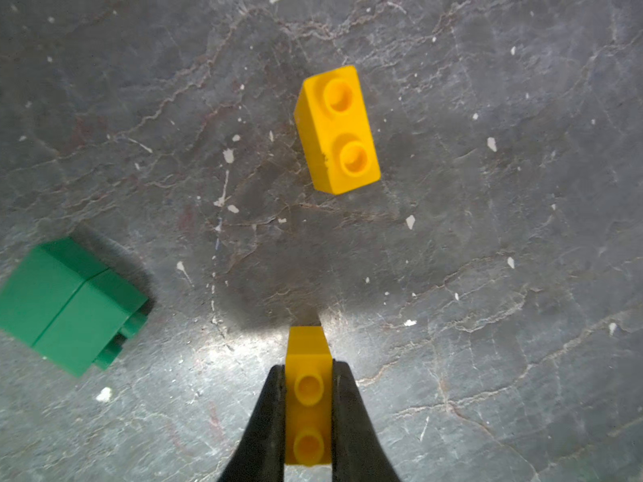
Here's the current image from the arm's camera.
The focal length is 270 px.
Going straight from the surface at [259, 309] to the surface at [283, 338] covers 0.7 in.
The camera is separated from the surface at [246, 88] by 4.1 in.
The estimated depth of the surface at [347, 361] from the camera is 5.3 in.
